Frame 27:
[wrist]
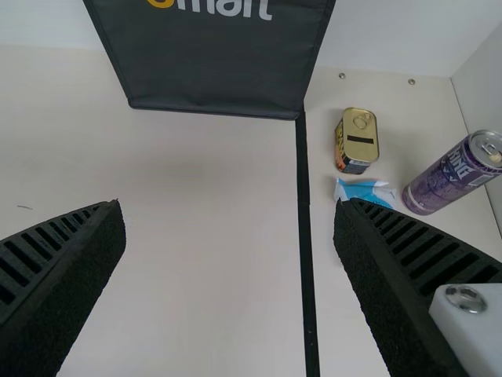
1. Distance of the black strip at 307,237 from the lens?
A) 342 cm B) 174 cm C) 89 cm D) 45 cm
D) 45 cm
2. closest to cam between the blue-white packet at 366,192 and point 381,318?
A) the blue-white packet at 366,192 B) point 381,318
B) point 381,318
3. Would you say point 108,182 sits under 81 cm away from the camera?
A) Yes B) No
A) Yes
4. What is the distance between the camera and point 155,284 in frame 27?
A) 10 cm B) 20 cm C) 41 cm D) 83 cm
C) 41 cm
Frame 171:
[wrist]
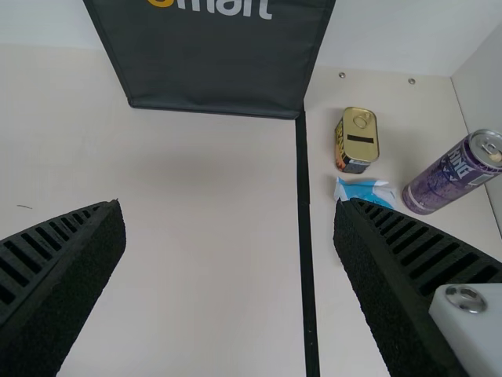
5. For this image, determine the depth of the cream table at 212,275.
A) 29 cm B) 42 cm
B) 42 cm
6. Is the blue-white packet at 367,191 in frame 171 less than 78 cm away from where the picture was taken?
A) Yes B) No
A) Yes
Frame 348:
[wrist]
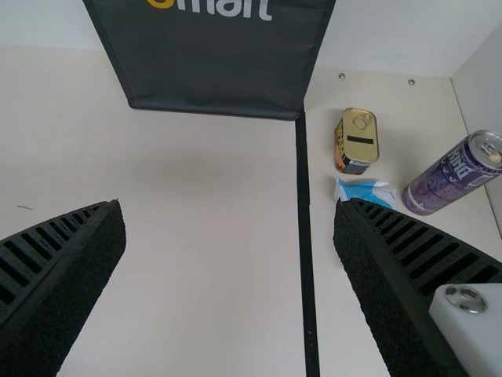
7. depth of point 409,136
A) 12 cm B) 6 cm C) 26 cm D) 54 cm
D) 54 cm
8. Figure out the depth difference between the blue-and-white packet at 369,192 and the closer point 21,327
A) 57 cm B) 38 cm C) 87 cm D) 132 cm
B) 38 cm
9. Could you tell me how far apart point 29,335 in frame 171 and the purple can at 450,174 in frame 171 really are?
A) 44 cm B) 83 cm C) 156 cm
A) 44 cm
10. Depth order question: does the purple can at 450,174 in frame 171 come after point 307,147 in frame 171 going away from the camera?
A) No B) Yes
A) No
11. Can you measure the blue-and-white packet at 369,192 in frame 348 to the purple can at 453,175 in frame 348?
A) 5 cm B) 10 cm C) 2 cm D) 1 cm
B) 10 cm
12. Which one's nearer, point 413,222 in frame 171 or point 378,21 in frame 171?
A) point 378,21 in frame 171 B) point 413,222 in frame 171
B) point 413,222 in frame 171
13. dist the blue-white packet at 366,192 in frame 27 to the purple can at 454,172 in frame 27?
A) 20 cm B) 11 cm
B) 11 cm
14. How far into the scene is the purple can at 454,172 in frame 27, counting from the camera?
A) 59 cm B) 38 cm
B) 38 cm
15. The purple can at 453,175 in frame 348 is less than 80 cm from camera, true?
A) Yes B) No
A) Yes
